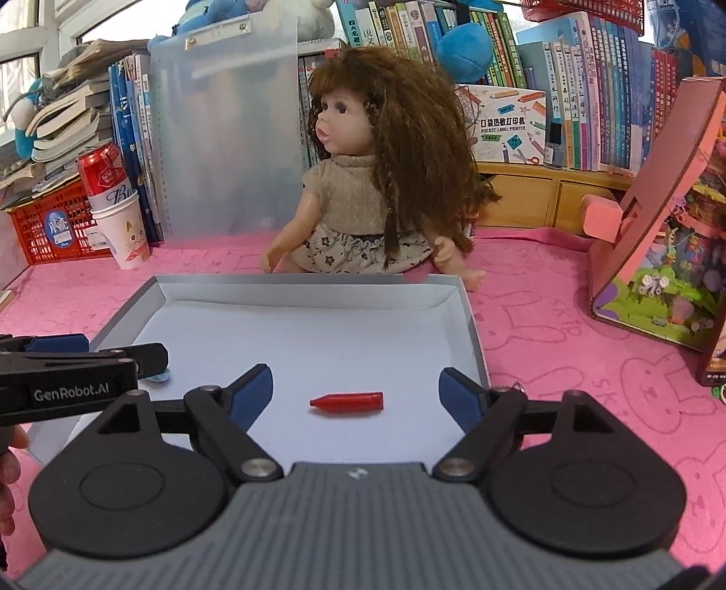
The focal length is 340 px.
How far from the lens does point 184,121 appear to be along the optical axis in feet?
1.245

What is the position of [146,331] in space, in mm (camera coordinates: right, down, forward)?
(-207, 40, 282)

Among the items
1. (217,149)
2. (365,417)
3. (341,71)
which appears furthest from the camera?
(217,149)

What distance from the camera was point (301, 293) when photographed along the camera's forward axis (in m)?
0.296

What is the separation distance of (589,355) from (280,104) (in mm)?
424

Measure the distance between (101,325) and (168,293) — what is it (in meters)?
0.097

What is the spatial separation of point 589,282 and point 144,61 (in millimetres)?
622

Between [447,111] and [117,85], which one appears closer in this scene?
[447,111]

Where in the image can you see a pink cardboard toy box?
(657, 236)

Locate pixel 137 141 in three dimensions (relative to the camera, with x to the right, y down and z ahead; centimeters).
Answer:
(-32.1, -21.5, 37.7)

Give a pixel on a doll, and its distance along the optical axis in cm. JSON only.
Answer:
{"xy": [363, 181], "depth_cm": 31.3}

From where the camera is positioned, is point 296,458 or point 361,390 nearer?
point 296,458

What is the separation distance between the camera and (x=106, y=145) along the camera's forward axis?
315mm

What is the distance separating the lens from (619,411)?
0.591 feet

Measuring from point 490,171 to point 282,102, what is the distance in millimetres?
268

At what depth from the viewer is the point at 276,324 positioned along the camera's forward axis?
0.284 m

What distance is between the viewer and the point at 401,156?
26.9 cm

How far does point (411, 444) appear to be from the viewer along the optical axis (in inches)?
7.27

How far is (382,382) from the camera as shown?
0.227 metres
